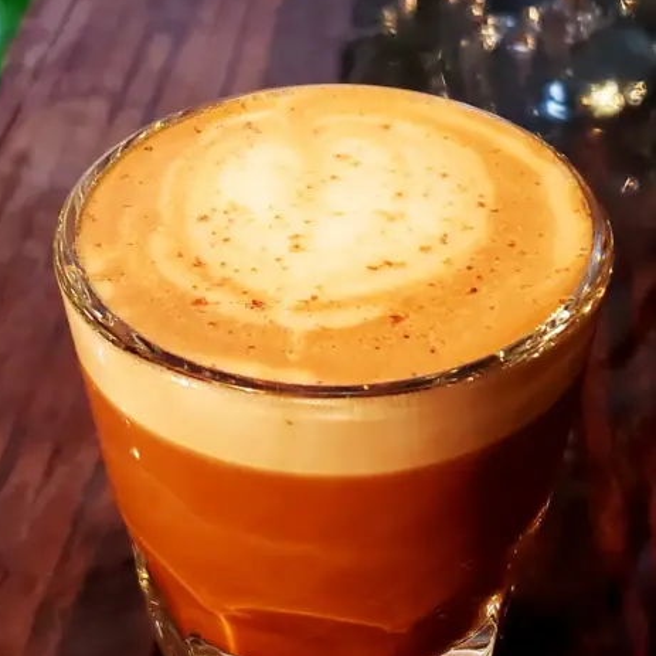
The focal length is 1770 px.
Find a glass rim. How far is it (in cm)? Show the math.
Position in the image: (291, 390)
Opposite edges: (57, 279), (592, 309)
Span in pixels = √((592 − 57)² + (309 − 279)²) = 536 px
True span ≈ 7.2 cm
Distance = focal length × true span ÷ span in pixels = 1770 × 7.2 ÷ 536 = 23.8 cm
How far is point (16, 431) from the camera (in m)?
0.318
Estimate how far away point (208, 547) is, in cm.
25.5
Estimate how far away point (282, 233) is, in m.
0.251
